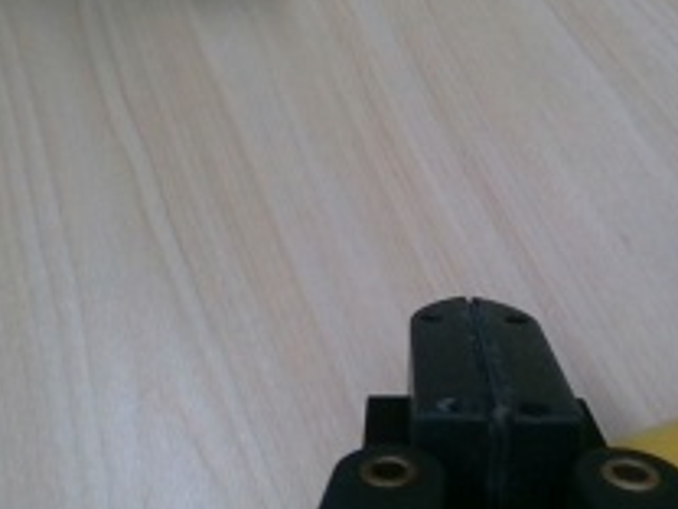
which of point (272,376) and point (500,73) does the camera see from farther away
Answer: The more distant is point (500,73).
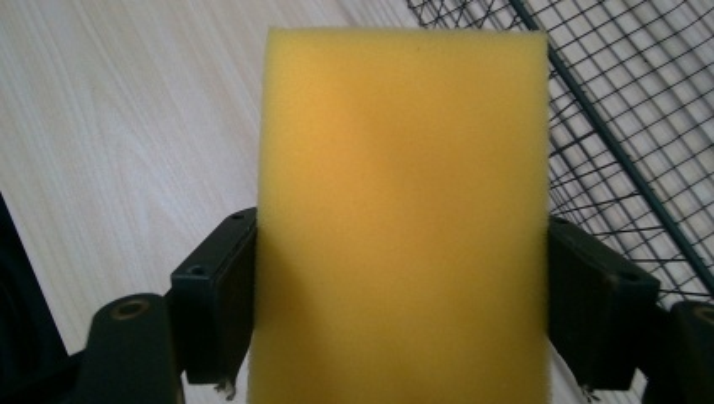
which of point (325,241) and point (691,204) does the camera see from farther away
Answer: The more distant is point (691,204).
